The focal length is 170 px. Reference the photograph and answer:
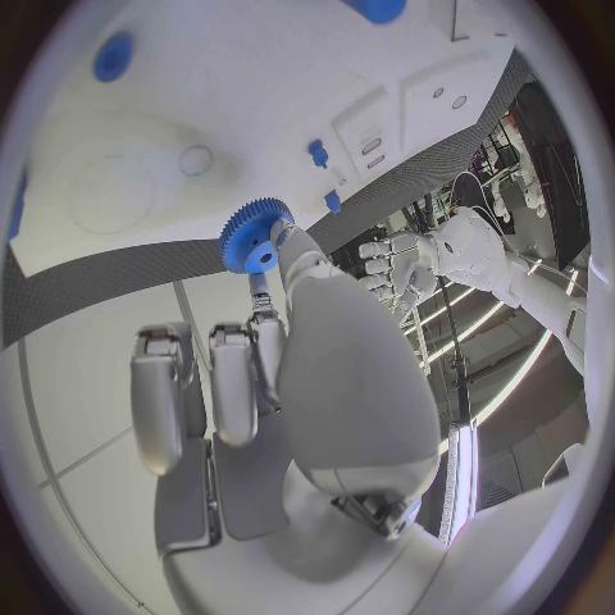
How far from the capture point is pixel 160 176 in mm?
83

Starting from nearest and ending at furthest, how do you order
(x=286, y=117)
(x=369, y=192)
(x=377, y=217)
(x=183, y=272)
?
(x=286, y=117) → (x=183, y=272) → (x=369, y=192) → (x=377, y=217)

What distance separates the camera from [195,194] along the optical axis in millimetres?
120

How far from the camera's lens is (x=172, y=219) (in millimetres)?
127

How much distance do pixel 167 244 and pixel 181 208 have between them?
0.186 feet

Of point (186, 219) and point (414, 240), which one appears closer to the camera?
point (186, 219)

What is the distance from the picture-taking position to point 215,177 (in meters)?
0.117

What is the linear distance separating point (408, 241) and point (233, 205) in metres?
0.255

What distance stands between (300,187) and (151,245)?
7.03 inches

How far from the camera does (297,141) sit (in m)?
0.124

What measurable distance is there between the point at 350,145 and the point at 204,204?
15.0 cm

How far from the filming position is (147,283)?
0.193 metres

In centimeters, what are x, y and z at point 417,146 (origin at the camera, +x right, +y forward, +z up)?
(16.8, 17.5, 18.7)

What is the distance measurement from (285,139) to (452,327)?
798 millimetres

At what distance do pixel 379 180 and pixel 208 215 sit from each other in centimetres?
28.3

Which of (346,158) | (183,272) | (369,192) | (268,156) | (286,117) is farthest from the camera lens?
(369,192)

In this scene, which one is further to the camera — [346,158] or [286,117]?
[346,158]

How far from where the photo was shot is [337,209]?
0.240 meters

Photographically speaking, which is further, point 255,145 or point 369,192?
point 369,192

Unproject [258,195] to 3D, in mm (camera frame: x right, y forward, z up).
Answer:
(-46, 169, 98)

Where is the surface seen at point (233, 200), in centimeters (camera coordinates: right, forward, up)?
(-6.9, 15.7, 8.8)

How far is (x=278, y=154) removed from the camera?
12.9cm

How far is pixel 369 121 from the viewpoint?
0.114 meters
